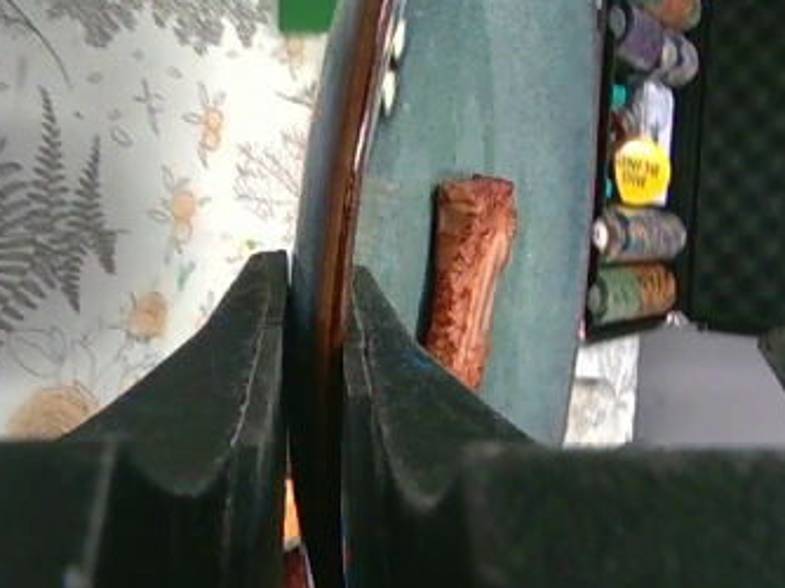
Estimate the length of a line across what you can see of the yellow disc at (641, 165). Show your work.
True size ≈ 5.0 cm
Opposite edges: (641, 139), (641, 205)
Size in the image = 205 − 139 = 66 px
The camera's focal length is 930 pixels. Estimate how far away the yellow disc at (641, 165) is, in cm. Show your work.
Distance = focal length × true size ÷ size in the image = 930 × 5.0 ÷ 66 = 70.5 cm
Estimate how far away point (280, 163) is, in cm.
40.2
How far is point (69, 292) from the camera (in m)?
0.31
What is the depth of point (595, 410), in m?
0.74
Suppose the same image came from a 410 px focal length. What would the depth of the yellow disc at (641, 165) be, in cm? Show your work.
Distance = focal length × true size ÷ size in the image = 410 × 5.0 ÷ 66 = 31.1 cm
